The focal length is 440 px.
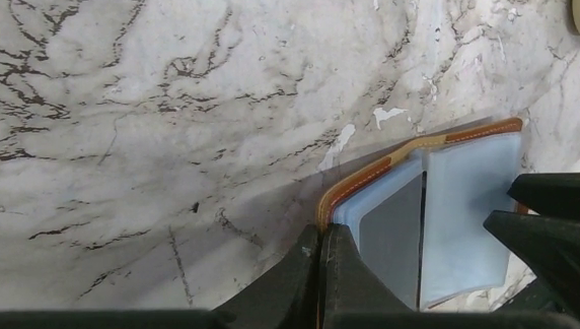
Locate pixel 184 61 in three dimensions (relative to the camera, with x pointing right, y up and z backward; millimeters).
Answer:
(-29, 29, -129)

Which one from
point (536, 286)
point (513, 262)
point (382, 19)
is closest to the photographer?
point (382, 19)

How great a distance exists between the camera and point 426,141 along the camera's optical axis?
7.86 inches

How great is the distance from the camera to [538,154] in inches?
11.08

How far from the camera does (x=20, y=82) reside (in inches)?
4.30

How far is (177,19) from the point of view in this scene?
124mm

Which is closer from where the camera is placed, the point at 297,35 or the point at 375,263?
the point at 297,35

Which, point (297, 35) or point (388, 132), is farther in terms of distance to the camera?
point (388, 132)

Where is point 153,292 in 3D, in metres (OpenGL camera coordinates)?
(-0.043, -0.041, -0.144)

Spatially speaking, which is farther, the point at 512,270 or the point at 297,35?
the point at 512,270

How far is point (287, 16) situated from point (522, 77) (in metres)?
0.165

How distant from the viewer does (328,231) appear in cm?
13.6

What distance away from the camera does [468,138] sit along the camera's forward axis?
0.209m

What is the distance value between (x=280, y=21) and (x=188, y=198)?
6.3 centimetres

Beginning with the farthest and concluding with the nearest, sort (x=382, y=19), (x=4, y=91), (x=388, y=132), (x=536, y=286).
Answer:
1. (x=536, y=286)
2. (x=388, y=132)
3. (x=382, y=19)
4. (x=4, y=91)

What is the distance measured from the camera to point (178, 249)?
145mm

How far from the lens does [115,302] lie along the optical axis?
13.8 cm

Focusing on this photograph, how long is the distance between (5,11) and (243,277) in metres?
0.105

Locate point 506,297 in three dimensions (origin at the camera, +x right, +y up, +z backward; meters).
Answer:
(0.170, -0.104, -0.323)

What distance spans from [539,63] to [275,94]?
0.606 ft

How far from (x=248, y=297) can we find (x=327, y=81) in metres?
0.094

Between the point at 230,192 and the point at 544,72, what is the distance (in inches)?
8.37

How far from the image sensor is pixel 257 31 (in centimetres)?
13.8
